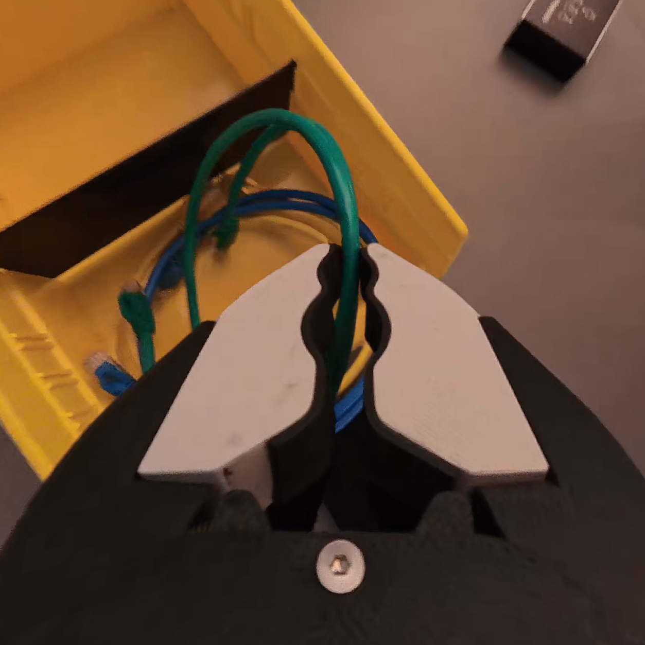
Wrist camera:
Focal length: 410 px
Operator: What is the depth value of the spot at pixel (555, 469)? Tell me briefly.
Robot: The spot at pixel (555, 469) sits about 65mm away.
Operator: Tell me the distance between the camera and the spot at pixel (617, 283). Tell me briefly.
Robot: Approximately 308mm.
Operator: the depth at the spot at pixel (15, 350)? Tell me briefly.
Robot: That's 209mm.
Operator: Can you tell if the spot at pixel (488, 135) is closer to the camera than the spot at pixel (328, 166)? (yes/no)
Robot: no
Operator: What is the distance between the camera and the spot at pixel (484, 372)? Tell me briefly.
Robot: It's roughly 81mm from the lens.
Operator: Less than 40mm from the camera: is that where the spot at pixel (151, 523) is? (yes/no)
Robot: no
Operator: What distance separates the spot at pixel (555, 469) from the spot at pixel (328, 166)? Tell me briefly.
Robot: 109mm or so.
